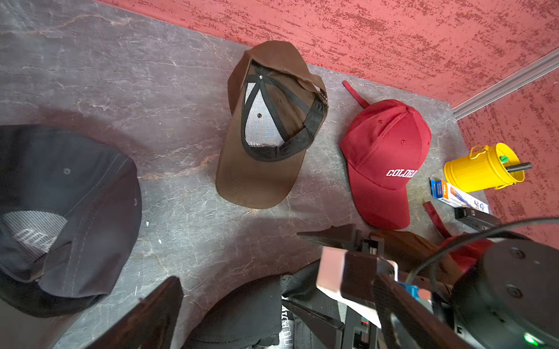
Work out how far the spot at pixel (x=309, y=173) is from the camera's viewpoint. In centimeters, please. Approx. 39.4 centimeters
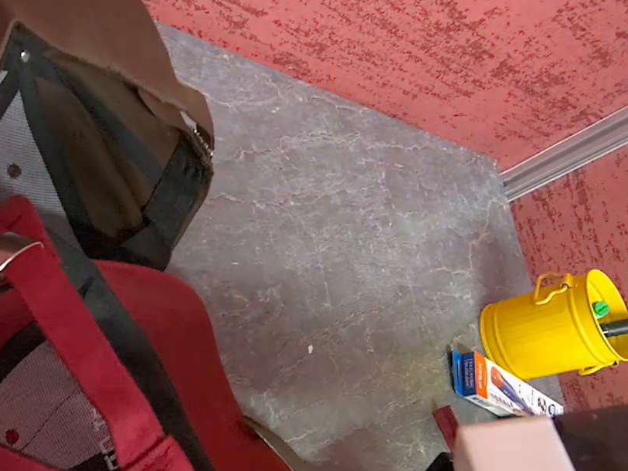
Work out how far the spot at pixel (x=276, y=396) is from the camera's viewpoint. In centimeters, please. Approx. 41.0 centimeters
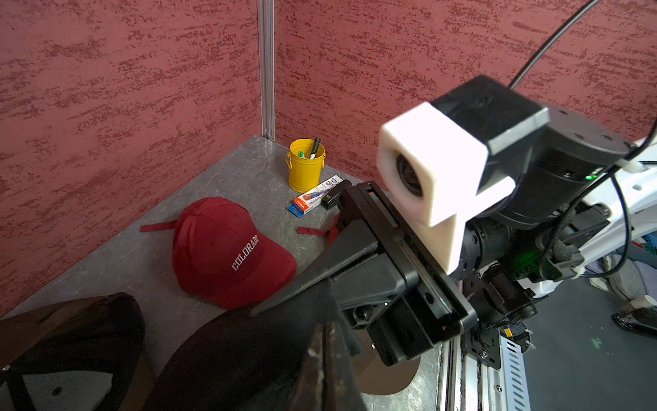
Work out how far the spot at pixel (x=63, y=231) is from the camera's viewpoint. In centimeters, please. Approx. 42.0 centimeters
